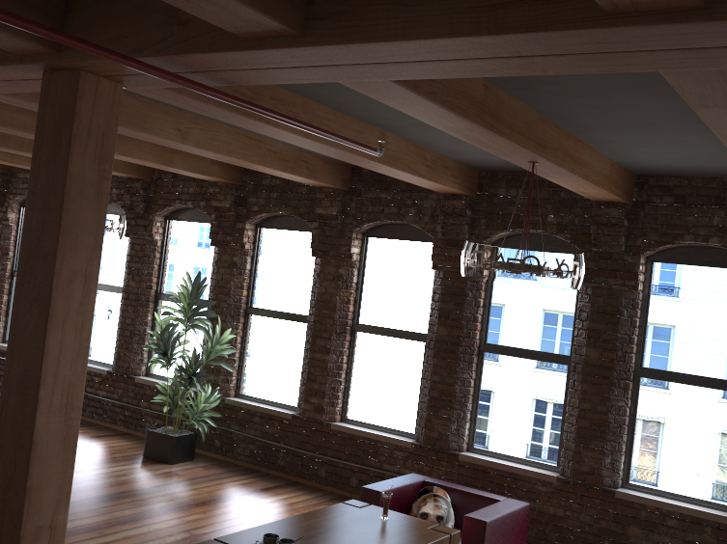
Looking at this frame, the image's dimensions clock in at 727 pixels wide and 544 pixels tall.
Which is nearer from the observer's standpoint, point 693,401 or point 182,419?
point 693,401

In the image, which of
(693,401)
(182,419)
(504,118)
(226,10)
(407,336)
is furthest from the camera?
(182,419)

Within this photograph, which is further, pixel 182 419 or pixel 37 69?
pixel 182 419

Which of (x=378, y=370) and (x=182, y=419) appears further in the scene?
(x=182, y=419)

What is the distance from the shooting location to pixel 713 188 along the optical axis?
7100 millimetres

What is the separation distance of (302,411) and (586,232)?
3540 mm

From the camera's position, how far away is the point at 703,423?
23.7 feet

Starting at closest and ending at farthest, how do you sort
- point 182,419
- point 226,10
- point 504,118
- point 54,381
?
point 226,10 → point 54,381 → point 504,118 → point 182,419

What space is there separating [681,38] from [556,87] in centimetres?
205

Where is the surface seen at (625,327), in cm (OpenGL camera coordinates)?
(226, -48, -747)

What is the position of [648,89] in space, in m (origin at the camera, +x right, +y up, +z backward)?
(1.51, 0.97, -4.55)

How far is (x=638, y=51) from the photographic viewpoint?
9.50 feet

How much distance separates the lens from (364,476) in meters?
8.69

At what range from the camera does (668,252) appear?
7.45 metres

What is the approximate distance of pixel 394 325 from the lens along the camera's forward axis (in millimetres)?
8860

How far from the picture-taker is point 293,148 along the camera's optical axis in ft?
26.6

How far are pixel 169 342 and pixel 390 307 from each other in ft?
7.94

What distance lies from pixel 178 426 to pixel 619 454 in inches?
184

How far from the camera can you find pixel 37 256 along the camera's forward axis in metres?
4.25

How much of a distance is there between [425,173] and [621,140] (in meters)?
1.82

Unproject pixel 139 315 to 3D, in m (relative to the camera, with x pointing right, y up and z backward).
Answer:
(-2.78, -0.55, -10.56)

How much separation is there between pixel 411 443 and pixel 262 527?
3127 millimetres

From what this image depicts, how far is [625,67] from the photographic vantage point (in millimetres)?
3095
